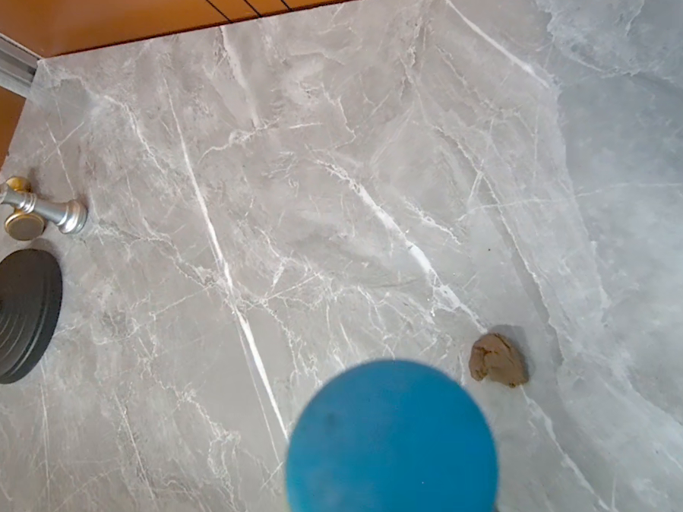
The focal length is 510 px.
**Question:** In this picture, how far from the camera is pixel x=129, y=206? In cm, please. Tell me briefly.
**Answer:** 46.9 centimeters or so.

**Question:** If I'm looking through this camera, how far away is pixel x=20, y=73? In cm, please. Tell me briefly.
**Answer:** 65.9 centimeters.

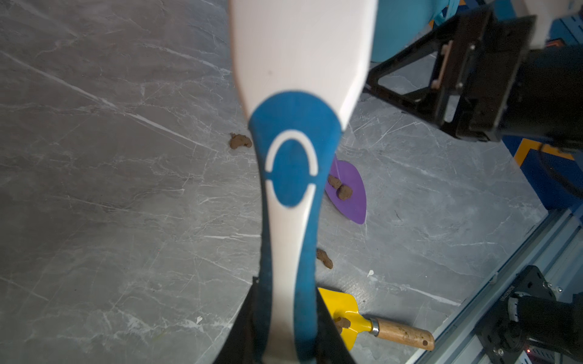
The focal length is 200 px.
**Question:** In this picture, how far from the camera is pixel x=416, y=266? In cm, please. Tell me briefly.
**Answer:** 34.1 centimeters or so.

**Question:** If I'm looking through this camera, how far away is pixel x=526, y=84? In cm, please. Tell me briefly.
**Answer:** 13.1 centimeters.

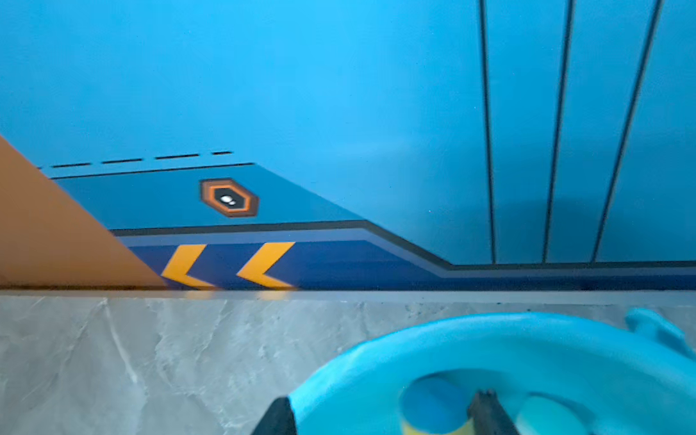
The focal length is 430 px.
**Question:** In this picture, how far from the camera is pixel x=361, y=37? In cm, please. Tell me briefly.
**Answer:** 20.3 centimeters or so.

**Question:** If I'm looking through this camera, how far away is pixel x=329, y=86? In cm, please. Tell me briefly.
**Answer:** 23.0 centimeters.

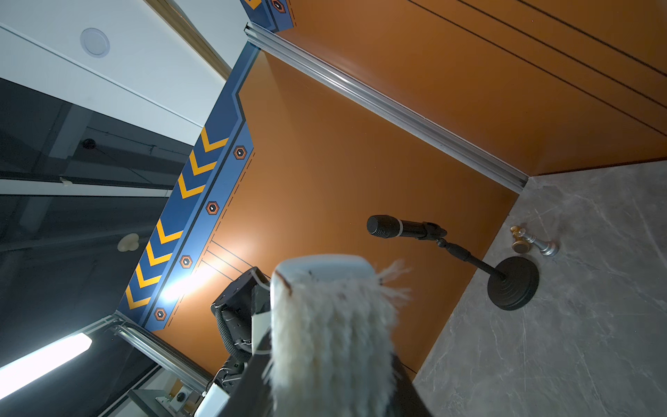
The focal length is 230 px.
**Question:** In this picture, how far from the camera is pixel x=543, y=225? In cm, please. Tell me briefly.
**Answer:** 51.1 centimeters or so.

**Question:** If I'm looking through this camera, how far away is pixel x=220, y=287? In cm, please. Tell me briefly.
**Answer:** 78.4 centimeters.

